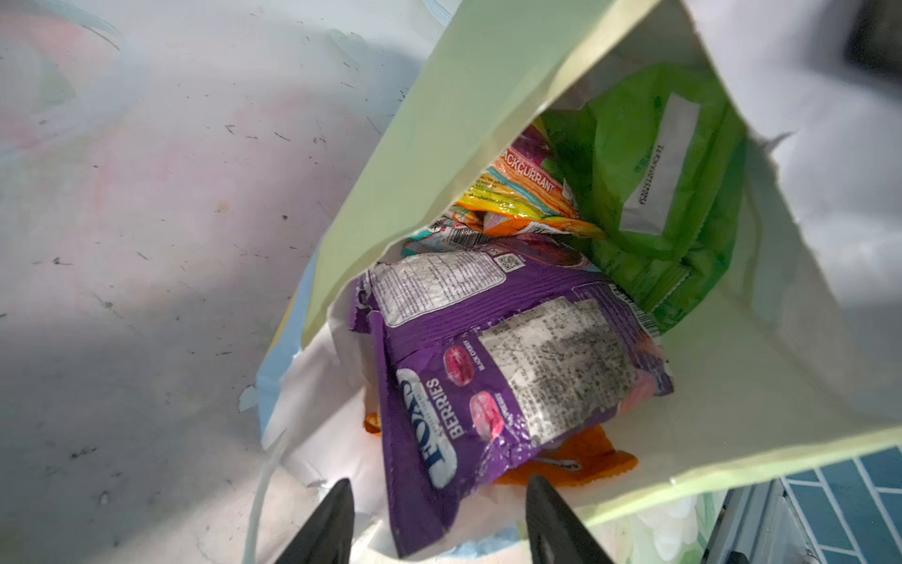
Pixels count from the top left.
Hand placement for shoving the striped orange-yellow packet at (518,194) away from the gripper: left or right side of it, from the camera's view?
Left.

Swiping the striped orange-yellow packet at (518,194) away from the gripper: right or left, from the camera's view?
Right.

